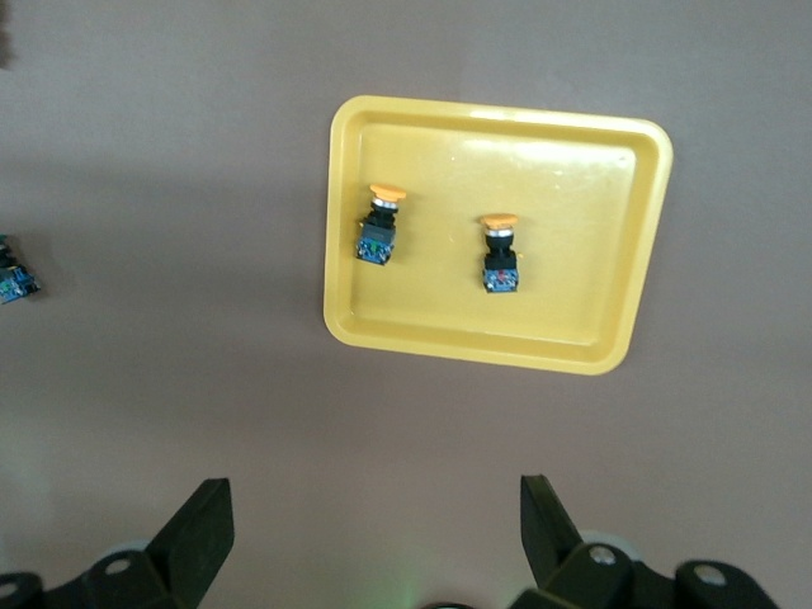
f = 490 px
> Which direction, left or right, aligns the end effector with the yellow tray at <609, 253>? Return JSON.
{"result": "right"}
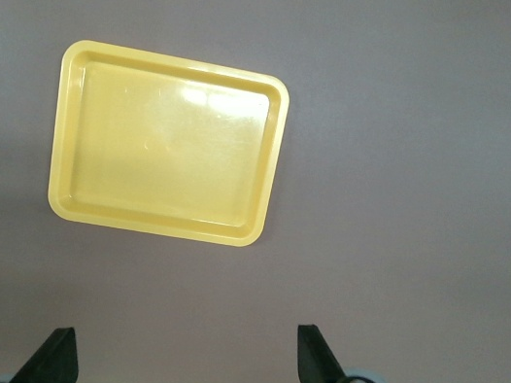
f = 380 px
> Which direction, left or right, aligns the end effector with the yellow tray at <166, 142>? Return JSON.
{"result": "left"}
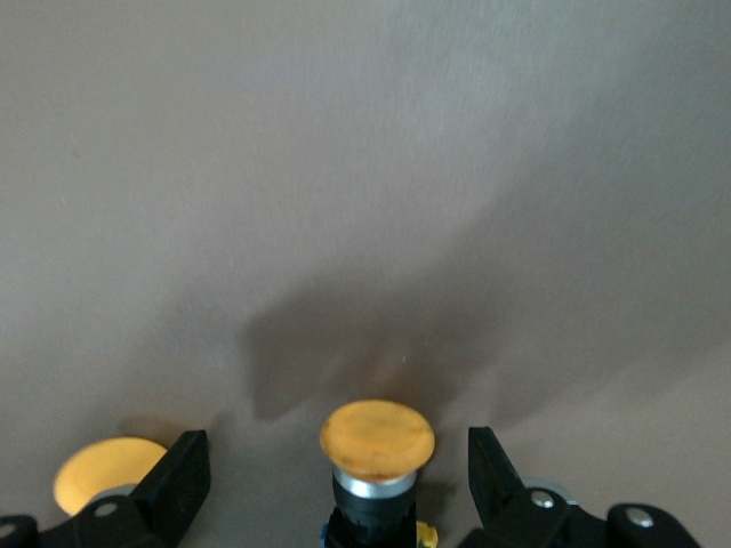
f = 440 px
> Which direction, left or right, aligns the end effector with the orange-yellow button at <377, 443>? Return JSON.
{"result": "right"}
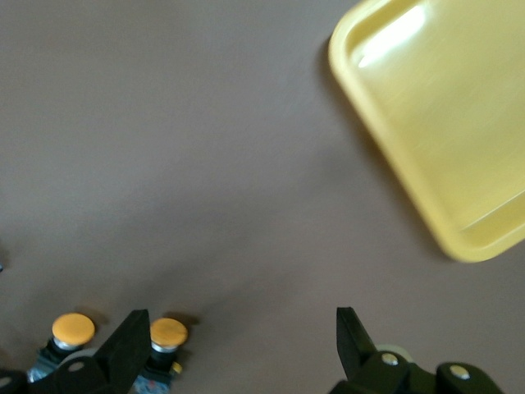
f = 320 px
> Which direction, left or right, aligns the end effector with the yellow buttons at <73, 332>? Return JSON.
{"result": "left"}
